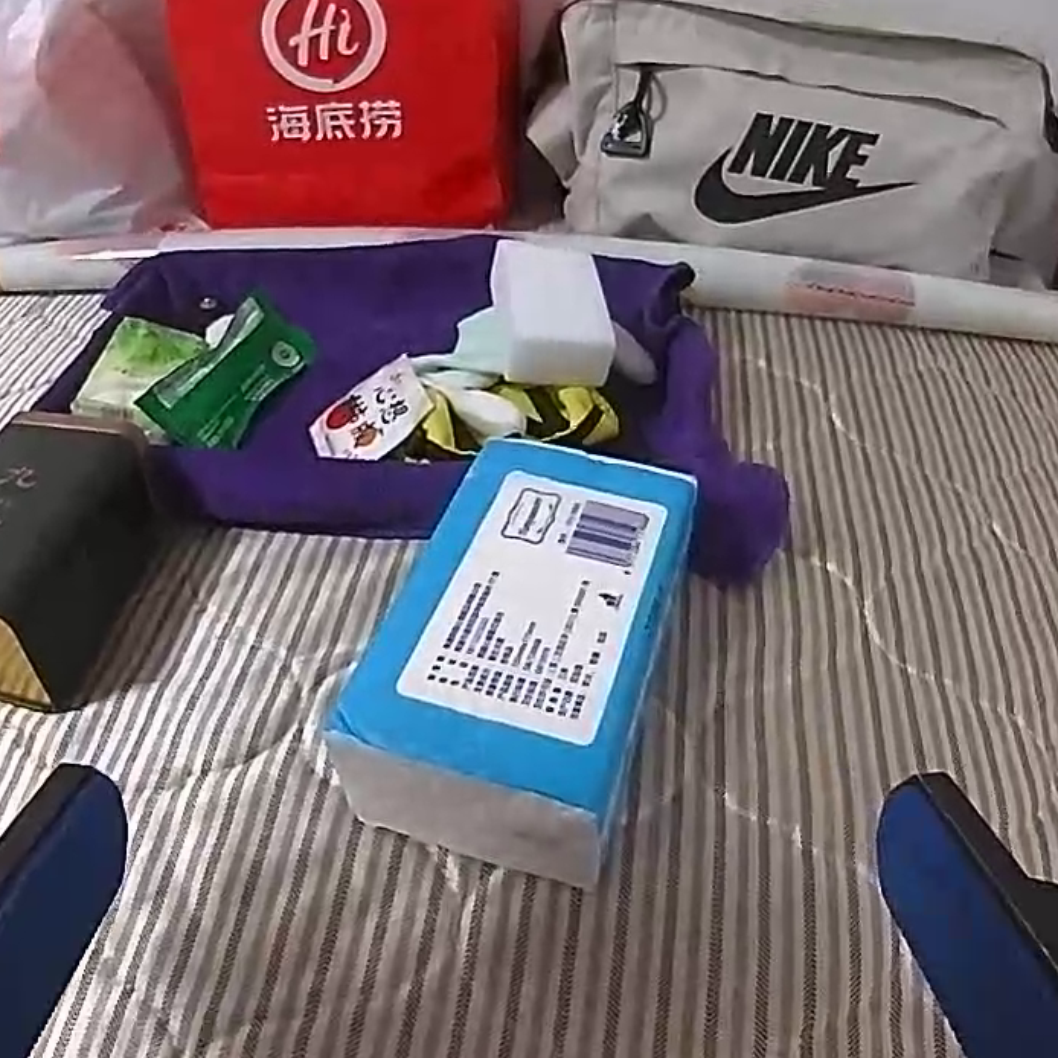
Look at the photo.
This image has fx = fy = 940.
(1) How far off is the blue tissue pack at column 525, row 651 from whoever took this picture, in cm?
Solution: 30.2cm
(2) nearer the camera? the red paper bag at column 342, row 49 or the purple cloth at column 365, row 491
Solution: The purple cloth
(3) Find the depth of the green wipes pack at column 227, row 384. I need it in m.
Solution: 0.479m
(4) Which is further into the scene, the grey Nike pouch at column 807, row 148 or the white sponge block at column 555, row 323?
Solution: The grey Nike pouch
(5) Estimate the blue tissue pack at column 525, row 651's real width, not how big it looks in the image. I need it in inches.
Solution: 3.7in
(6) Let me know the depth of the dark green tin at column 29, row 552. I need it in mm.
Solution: 335mm
